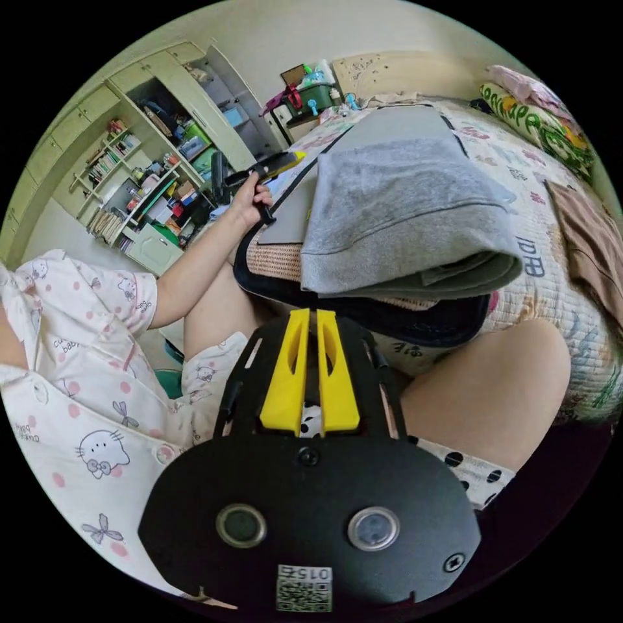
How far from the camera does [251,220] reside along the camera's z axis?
35.6 cm

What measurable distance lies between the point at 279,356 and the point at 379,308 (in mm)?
196

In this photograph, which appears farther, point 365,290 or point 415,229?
point 365,290

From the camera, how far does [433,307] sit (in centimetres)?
20.8

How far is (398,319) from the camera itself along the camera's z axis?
0.229m

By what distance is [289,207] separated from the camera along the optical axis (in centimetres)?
40.4

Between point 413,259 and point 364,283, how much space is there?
65mm

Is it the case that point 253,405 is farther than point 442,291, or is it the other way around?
point 442,291

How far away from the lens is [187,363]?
0.313 metres

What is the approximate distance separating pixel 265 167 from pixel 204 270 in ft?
0.815

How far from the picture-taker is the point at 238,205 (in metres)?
0.323

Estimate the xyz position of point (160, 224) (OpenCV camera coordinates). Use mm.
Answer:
(-1971, -1202, 1706)

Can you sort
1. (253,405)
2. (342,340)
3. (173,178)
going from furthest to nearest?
(173,178)
(342,340)
(253,405)

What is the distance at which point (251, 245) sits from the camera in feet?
1.328

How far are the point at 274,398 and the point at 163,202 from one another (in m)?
2.984

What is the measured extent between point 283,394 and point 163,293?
0.354 m

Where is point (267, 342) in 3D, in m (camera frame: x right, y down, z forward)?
(-0.024, 0.013, 0.092)

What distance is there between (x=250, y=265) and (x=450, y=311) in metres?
0.396

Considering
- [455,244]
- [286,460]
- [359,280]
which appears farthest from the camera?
[359,280]

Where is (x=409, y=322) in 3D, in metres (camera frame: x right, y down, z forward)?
(0.126, 0.005, 0.222)

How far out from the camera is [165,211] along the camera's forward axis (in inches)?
68.10

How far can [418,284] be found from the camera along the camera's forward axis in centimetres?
19.1

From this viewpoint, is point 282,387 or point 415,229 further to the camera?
point 415,229
